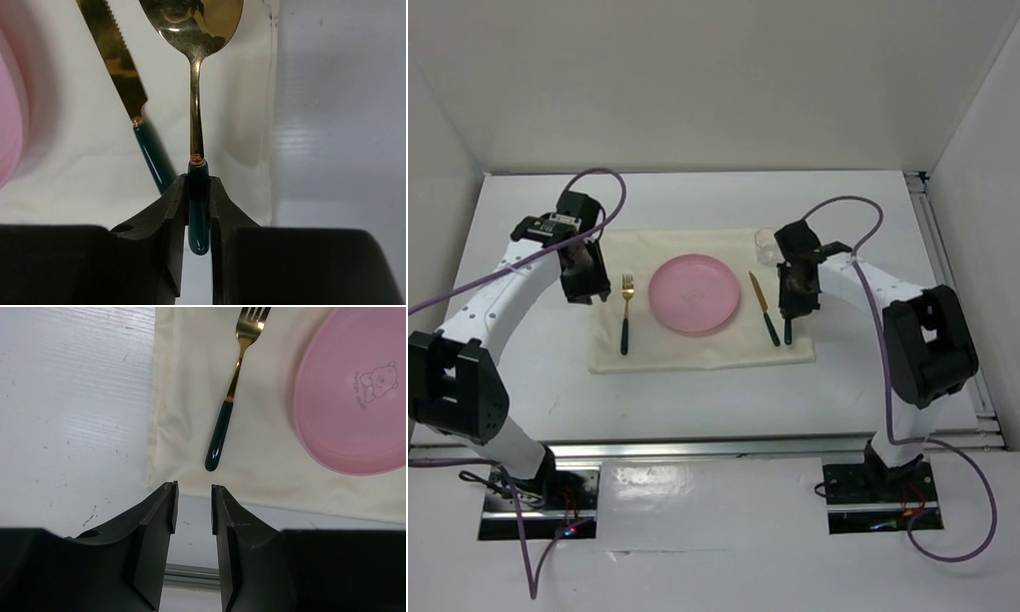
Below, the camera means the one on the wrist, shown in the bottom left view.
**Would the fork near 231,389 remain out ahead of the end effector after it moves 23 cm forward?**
nope

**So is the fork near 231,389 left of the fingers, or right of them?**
right

